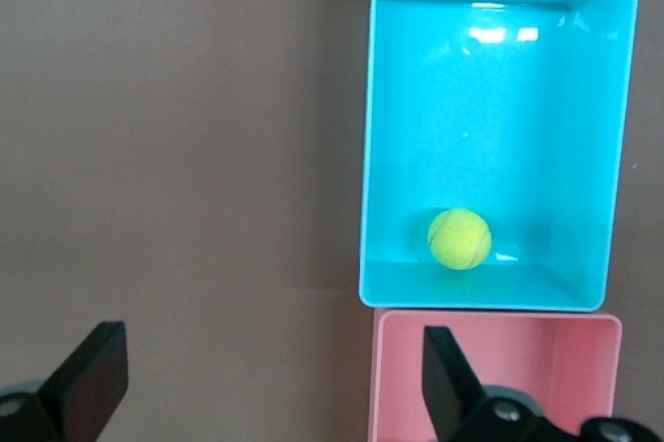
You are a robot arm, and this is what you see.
> What is wider in real life, the blue bin at x=498, y=69 or the tennis ball at x=458, y=232?
A) the tennis ball
B) the blue bin
B)
> Direction in the image for moving the tennis ball at x=458, y=232 to the blue bin at x=498, y=69? Pick up or down.
A) up
B) down
A)
